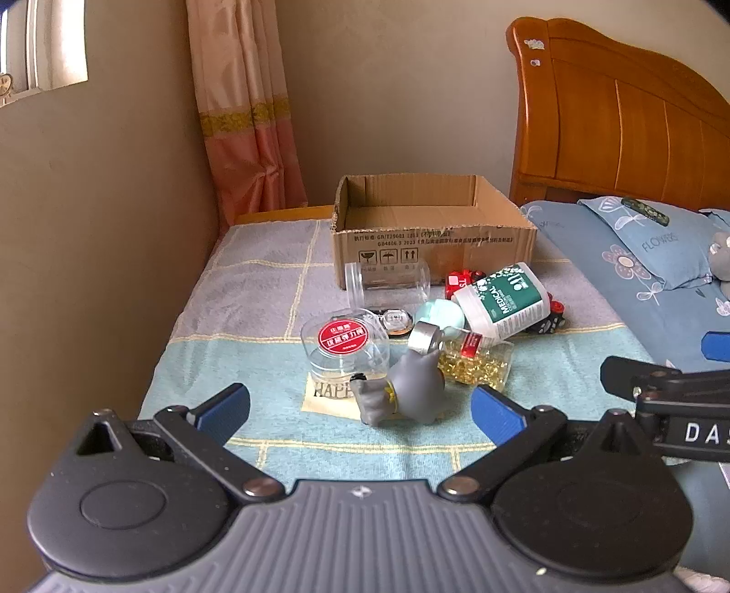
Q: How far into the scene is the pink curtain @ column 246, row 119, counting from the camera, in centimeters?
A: Approximately 67.5 cm.
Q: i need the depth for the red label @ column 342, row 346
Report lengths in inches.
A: Approximately 11.2 in.
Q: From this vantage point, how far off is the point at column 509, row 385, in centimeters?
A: Approximately 28.4 cm.
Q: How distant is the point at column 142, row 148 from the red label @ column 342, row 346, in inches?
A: Approximately 23.5 in.
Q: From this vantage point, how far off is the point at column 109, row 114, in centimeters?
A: Approximately 40.4 cm.
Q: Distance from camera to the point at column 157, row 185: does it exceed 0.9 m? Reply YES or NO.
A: NO.
